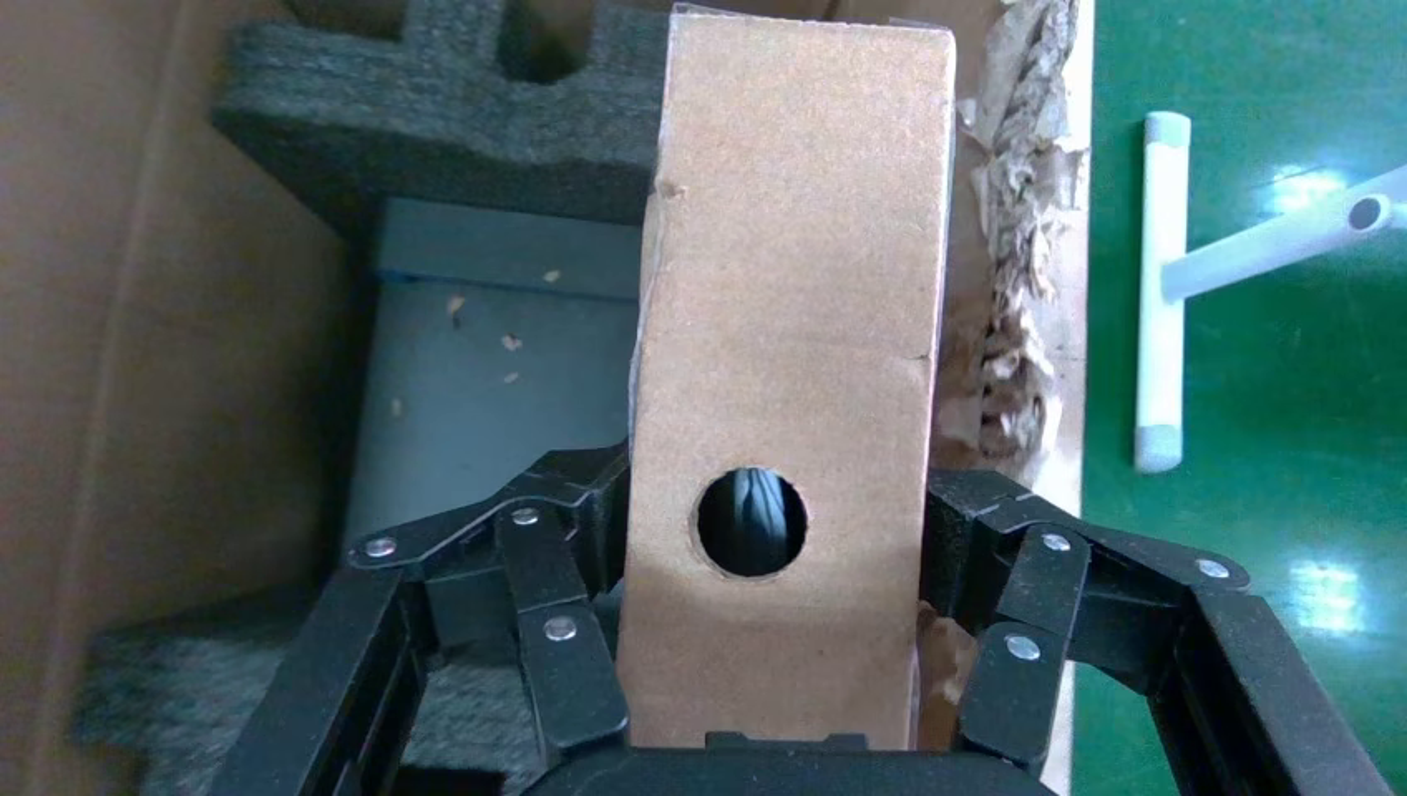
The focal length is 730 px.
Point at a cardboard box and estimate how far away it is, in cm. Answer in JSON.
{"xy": [798, 219], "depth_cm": 12.1}
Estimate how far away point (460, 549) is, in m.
0.11
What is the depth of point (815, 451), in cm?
12.1
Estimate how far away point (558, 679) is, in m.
0.08
